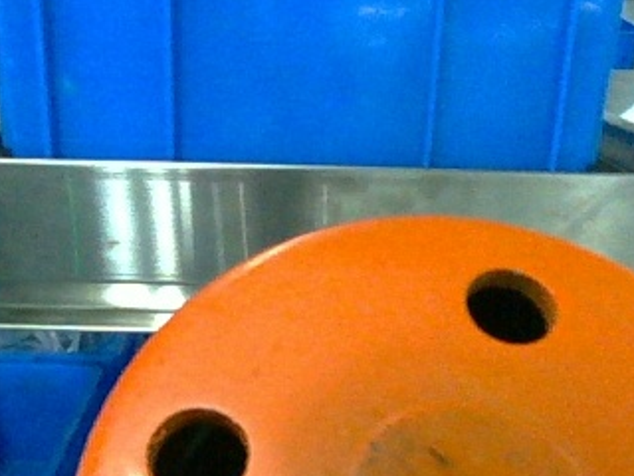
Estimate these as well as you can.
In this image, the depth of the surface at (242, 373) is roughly 0.081 meters.
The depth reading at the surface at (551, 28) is 0.413 meters.
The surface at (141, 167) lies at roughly 0.405 meters from the camera.
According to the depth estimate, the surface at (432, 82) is 0.414 meters from the camera.
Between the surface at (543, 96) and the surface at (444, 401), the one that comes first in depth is the surface at (444, 401).
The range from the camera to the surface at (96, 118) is 0.419 meters.
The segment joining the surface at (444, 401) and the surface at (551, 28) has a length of 0.370 meters.
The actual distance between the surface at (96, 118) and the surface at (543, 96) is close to 0.231 meters.
